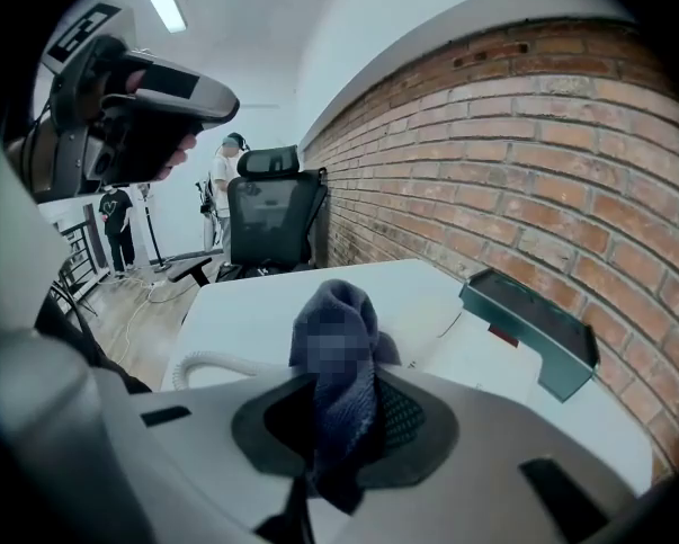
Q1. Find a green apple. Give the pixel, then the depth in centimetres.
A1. Green apple not found

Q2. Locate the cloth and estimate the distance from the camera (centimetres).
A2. (337, 351), 8.0 cm

